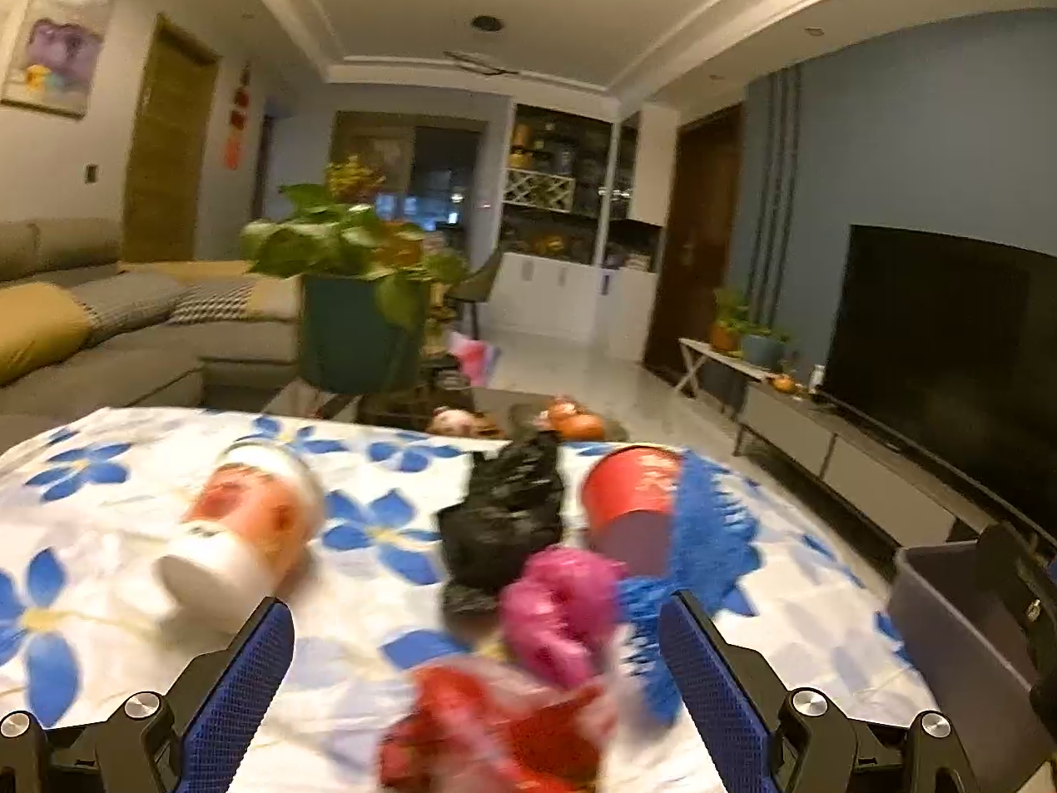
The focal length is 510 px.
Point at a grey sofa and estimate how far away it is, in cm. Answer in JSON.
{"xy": [116, 384], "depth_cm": 101.5}
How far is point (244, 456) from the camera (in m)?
0.23
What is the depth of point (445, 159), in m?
4.12
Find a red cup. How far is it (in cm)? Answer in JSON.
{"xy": [633, 500], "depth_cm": 26.7}
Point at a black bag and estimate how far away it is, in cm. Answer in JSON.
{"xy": [504, 517], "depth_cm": 26.4}
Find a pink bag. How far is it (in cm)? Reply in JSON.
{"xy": [563, 608], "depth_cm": 21.9}
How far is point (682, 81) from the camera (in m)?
2.71
